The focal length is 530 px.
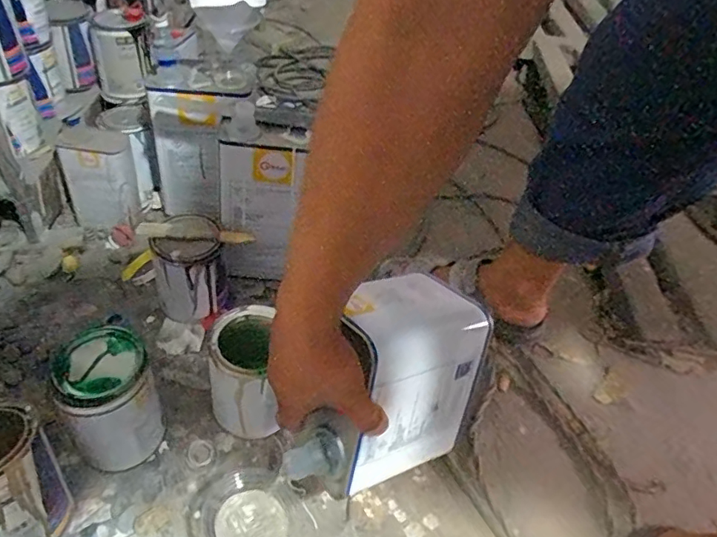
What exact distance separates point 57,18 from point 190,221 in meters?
0.504

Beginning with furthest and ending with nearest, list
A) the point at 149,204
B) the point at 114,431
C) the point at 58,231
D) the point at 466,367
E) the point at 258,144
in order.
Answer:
the point at 149,204
the point at 58,231
the point at 258,144
the point at 114,431
the point at 466,367

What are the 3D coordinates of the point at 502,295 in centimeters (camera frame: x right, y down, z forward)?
(20.0, 3.7, 79.5)

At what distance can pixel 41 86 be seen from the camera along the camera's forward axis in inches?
34.15

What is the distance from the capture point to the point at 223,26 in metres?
0.705

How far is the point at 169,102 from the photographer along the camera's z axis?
73.2cm

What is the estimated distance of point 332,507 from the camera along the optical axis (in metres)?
0.611

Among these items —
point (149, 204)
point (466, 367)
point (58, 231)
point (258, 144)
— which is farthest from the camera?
point (149, 204)

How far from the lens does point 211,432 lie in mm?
653

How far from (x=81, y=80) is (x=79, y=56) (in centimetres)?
4.4

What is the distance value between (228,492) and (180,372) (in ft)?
0.592

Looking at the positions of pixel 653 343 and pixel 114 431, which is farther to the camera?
pixel 653 343

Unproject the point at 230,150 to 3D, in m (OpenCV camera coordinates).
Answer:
(-0.172, -0.158, 0.687)

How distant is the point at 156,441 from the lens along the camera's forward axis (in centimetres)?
62.5

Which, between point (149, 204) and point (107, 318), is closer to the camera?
point (107, 318)

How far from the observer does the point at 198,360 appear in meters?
0.729

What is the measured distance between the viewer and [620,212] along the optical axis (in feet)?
2.160

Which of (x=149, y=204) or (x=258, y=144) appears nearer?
(x=258, y=144)

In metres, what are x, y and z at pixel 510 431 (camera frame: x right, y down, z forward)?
(0.192, 0.212, 0.729)

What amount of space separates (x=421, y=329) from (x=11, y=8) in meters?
0.792

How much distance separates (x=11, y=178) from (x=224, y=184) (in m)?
0.345

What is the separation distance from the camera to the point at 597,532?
65.5 cm

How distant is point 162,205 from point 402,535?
2.242 ft
